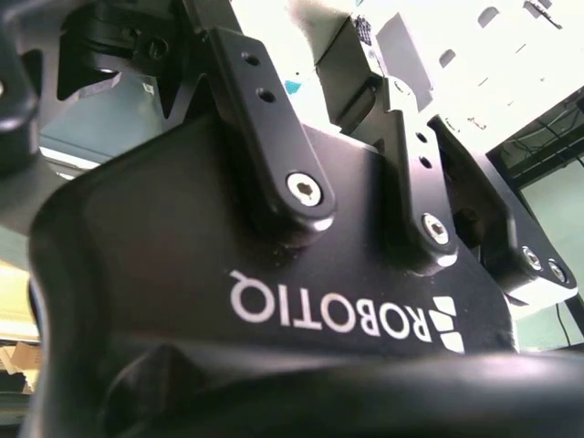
Is it the case that point (293, 117) lies farther from the camera than point (499, 86)?
=> no
how far away is point (351, 48) from the camera in this shot
=> 153 mm
If you measured from the camera, how much farther would point (489, 305) be than point (280, 253)?
=> 21 mm
What distance separates point (575, 236) from the camera?
=> 1596 mm
How far are point (499, 86) and point (293, 117) from each other?
=> 349 mm
